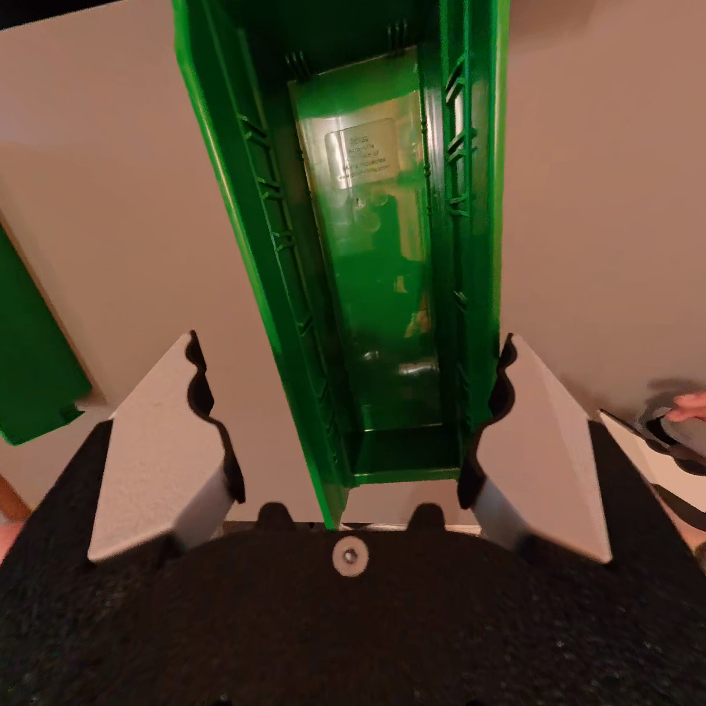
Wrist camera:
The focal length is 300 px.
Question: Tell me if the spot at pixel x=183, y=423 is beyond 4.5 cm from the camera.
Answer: yes

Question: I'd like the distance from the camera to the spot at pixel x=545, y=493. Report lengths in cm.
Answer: 6 cm

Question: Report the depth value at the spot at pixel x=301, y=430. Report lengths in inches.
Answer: 7 in

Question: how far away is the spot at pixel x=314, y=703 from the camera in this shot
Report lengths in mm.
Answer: 37 mm

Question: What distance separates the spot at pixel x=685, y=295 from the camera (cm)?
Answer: 26 cm

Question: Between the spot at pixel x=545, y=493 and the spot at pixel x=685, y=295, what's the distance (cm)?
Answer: 34 cm

